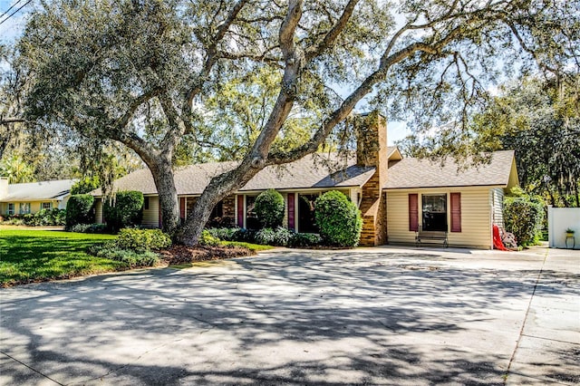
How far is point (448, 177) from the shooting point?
15.2m

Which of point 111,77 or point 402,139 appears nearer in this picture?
point 111,77

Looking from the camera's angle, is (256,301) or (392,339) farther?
(256,301)

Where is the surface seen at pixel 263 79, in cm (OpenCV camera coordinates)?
(-114, -487, 1570)

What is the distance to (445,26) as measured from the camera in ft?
36.1

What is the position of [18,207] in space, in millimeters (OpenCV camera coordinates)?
(-24713, 1361, 33406)

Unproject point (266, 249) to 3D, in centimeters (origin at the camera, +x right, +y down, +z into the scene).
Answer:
(-87, 214, 1384)

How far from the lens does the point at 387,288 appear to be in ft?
22.9

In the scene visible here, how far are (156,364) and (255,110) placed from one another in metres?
24.3

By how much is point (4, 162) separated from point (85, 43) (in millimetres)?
45793

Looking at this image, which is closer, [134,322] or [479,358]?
[479,358]

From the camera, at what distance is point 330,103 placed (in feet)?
35.6

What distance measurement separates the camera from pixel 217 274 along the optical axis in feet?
27.2

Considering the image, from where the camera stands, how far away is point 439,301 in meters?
5.96

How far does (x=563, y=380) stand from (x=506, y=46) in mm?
10482

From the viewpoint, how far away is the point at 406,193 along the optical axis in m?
16.0

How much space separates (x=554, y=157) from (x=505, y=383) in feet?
72.9

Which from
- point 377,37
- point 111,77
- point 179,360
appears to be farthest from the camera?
point 377,37

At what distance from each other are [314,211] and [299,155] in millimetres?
5793

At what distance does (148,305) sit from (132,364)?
2.15 meters

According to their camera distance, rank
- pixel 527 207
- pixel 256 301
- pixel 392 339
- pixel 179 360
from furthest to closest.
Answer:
pixel 527 207
pixel 256 301
pixel 392 339
pixel 179 360

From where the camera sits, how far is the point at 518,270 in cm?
923

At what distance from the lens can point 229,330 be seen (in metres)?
4.31
